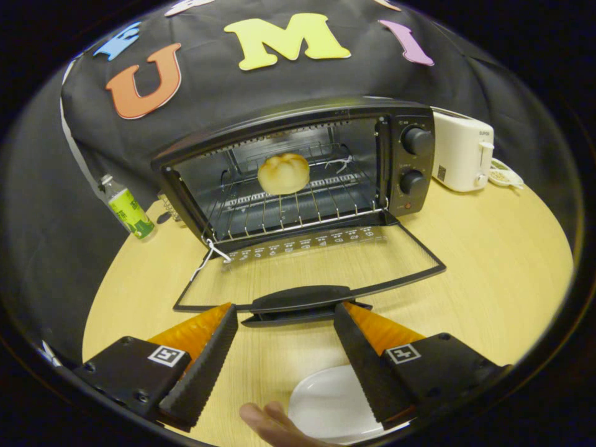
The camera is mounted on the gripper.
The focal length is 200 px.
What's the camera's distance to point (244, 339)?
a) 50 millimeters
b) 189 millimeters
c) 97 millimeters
b)
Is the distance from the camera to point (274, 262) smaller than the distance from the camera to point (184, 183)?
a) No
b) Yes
a)
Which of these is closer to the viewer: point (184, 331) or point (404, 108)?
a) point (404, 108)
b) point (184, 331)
b)
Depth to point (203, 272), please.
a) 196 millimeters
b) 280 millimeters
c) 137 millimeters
b)
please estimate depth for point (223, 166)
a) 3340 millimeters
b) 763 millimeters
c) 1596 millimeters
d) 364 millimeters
d)
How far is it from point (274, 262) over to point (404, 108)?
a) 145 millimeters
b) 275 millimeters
b)
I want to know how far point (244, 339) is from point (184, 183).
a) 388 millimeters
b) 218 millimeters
b)
